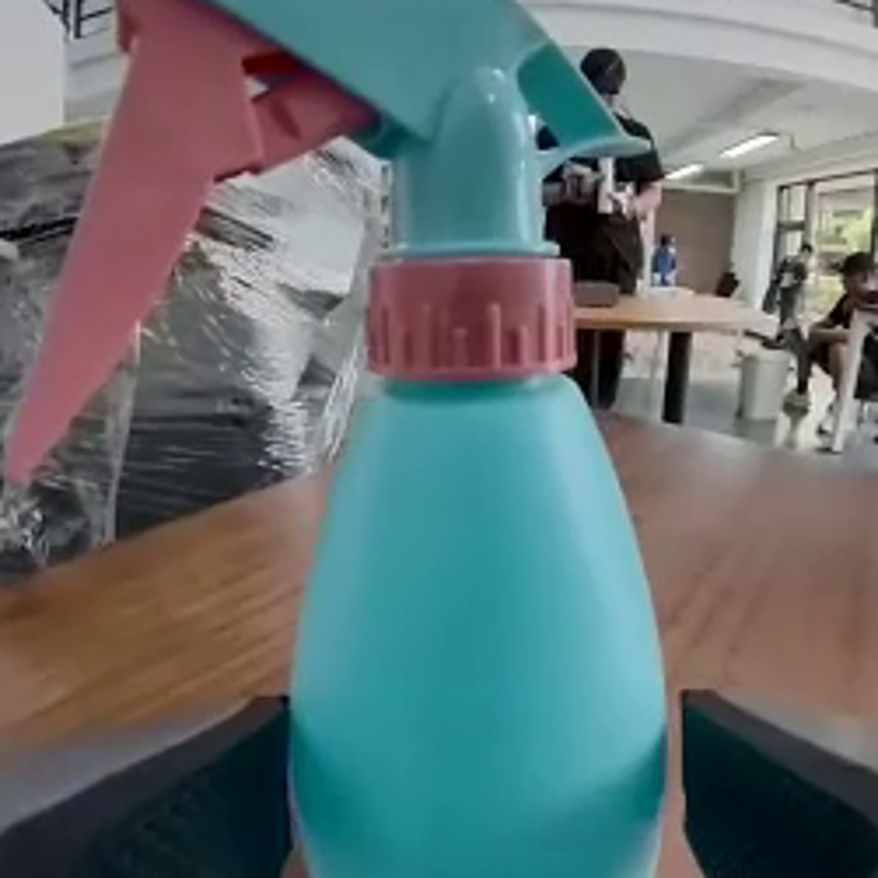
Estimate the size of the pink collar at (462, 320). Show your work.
Actual size ≈ 2.9 cm
Edges: (369, 320), (575, 320)
Apparent size = 575 − 369 = 206 px
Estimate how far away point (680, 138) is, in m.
4.445
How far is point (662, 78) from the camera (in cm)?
345.0
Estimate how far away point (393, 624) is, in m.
0.063
